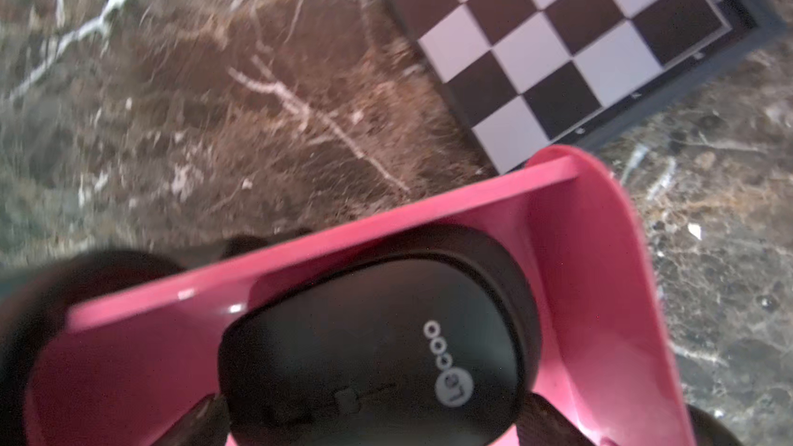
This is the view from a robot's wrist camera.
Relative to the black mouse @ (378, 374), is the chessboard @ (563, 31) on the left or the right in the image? right
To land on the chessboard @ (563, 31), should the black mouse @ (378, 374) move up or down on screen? up
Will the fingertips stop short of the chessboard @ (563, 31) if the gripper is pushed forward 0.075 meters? yes
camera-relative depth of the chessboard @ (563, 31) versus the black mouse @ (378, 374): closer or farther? farther
